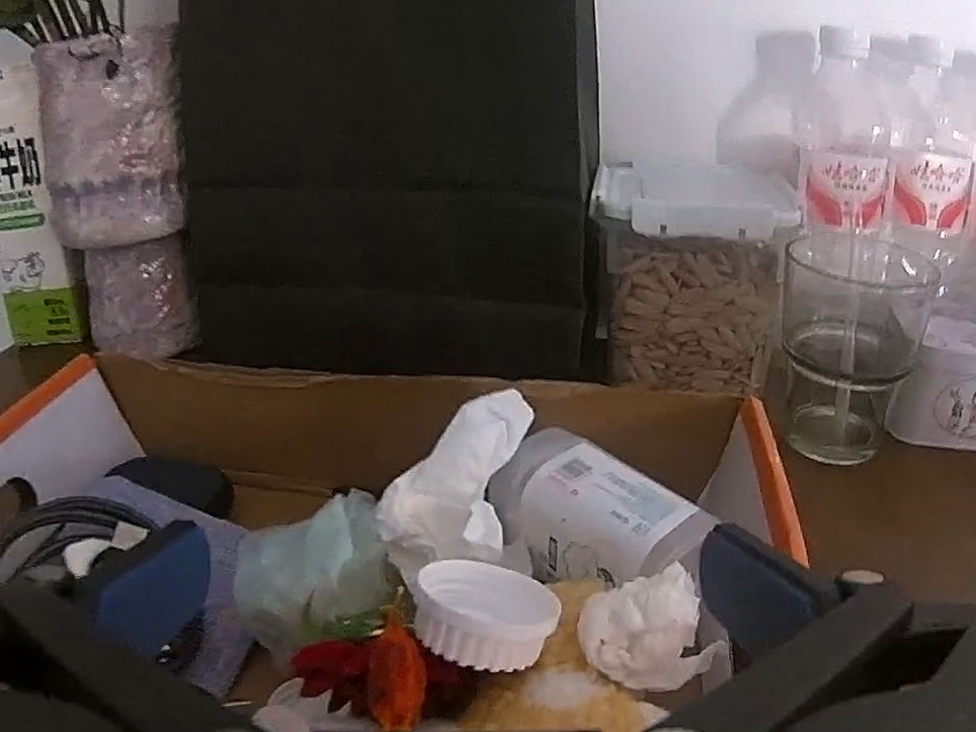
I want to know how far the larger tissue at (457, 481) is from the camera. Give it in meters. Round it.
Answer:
About 0.26 m.
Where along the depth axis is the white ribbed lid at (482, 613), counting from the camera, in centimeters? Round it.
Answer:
The white ribbed lid at (482, 613) sits about 19 cm away.
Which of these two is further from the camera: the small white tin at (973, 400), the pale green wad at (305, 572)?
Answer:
The small white tin.
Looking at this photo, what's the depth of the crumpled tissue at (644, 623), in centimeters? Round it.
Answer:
The crumpled tissue at (644, 623) sits about 19 cm away.
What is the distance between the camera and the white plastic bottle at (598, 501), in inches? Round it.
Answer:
10 in.
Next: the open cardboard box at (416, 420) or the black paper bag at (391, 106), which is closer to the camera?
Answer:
The open cardboard box is closer to the camera.
